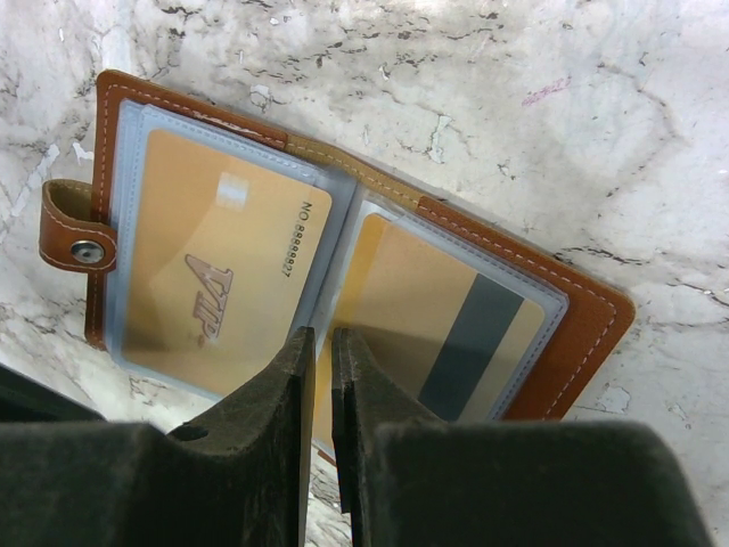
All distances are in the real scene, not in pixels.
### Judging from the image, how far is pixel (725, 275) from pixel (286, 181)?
~10.6 centimeters.

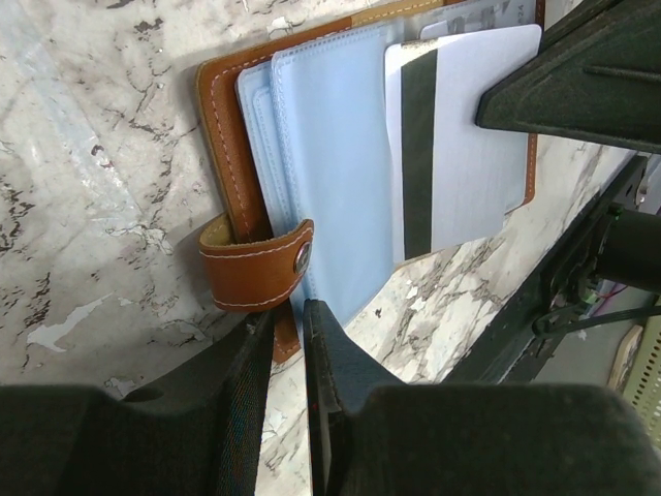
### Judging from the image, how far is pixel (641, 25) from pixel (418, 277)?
~12.5 centimeters.

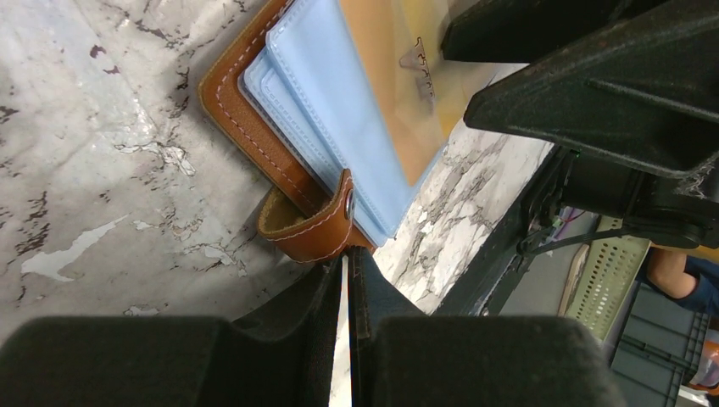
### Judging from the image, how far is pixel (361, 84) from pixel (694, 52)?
~9.3 centimeters.

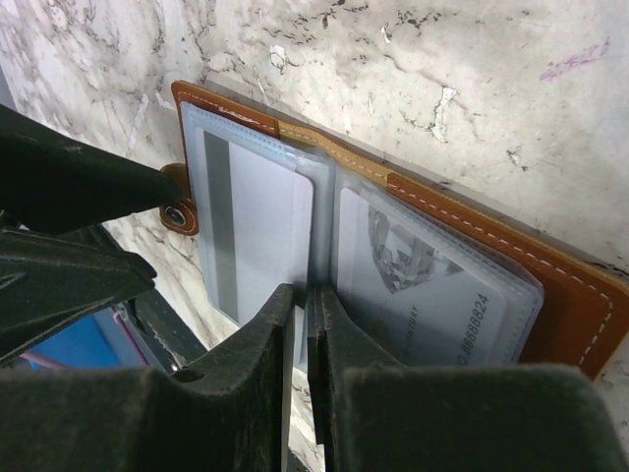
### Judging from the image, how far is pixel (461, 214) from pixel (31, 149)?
~14.4 centimeters.

